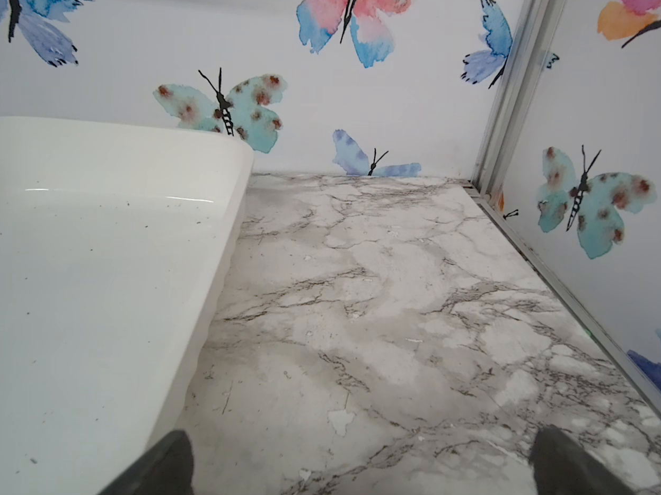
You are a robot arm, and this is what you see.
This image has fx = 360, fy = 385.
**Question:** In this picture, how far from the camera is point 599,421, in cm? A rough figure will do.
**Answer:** 22 centimetres.

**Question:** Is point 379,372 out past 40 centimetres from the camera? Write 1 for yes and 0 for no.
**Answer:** 0

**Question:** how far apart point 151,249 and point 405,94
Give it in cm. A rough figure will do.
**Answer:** 36 centimetres.

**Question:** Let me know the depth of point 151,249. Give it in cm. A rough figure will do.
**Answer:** 31 centimetres.

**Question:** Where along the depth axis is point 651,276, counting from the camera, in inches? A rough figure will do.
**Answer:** 12 inches.

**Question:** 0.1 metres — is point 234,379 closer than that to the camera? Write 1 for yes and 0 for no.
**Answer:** 0

